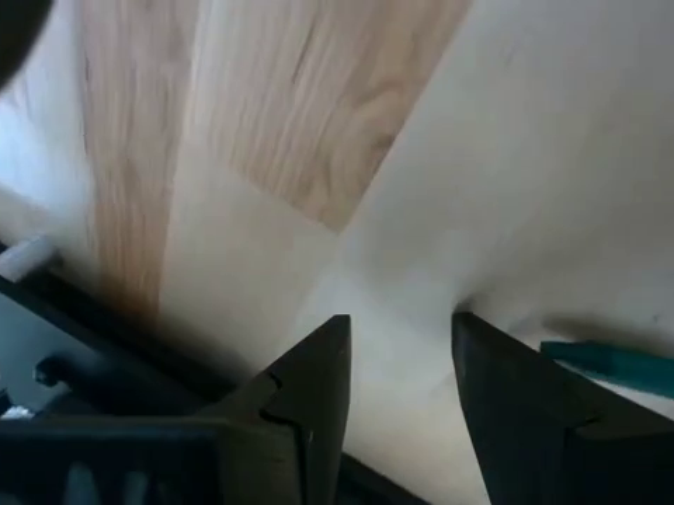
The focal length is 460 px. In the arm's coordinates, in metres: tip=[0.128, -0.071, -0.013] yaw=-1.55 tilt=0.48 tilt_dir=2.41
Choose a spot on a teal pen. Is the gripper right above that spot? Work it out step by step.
Teal pen: pixel (670, 378)
Going straight down, the gripper lands at: (415, 310)
Offset right in the picture ≈ 0.055 m
Offset up in the picture ≈ 0.008 m (measured in the arm's xy plane; from this camera angle, the point appears below the landing spot)
Picture right, in the arm's axes = (cos(yaw), sin(yaw)) = (cos(-1.55), sin(-1.55)) = (0.021, -1.000)
Picture up, in the arm's axes = (-sin(yaw), cos(yaw)) = (1.000, 0.021)
Move = offset right × picture right + offset up × picture up = 0.055 × (0.021, -1.000) + 0.008 × (1.000, 0.021) = (0.009, -0.055) m
Goal = tip + move = (0.128, -0.071) + (0.009, -0.055) = (0.137, -0.126) m
Length of the move = √(0.009² + (-0.055)²) = 0.056 m
Lined up (within 0.02 m)? 0.056 ≥ 0.02, so no
